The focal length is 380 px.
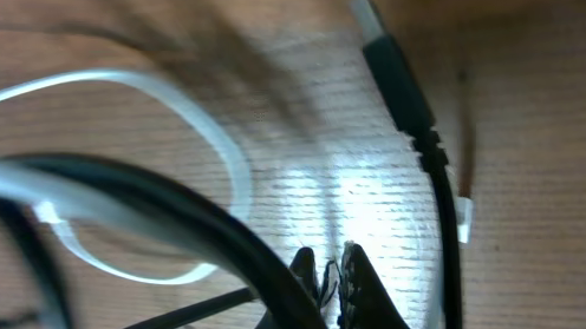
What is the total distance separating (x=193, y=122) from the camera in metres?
0.154

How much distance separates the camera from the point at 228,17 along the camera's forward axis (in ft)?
0.435

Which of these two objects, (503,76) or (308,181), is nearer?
(503,76)

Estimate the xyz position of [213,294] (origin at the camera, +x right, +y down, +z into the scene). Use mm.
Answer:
(-38, 63, 192)

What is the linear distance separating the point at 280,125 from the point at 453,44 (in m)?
0.066

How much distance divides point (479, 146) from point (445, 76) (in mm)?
28

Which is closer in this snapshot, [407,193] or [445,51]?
[445,51]

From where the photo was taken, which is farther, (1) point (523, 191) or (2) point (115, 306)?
(2) point (115, 306)

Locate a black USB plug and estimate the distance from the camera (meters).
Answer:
(390,56), 0.123 meters

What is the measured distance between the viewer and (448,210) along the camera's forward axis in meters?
0.138

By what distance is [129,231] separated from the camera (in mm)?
188

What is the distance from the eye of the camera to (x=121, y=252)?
19.7 cm

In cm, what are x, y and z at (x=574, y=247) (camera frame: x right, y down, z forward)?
(10.3, 3.0, 13.3)

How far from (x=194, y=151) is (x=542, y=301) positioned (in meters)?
0.152

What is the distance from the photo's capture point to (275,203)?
16.0cm

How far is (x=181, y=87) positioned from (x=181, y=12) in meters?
0.028

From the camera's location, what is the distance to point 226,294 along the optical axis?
189mm

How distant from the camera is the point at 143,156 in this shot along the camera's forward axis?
16.8 centimetres
